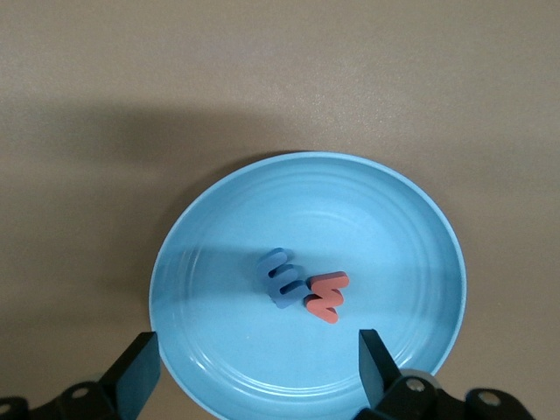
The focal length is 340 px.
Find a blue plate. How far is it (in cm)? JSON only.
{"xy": [219, 350], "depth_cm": 23.0}
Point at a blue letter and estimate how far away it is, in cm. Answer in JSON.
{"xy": [283, 277], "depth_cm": 21.7}
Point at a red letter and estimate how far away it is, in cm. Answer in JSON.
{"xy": [326, 295], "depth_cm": 22.1}
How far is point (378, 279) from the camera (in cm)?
22.7
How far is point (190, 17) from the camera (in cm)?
18.7
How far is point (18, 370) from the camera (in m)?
0.233
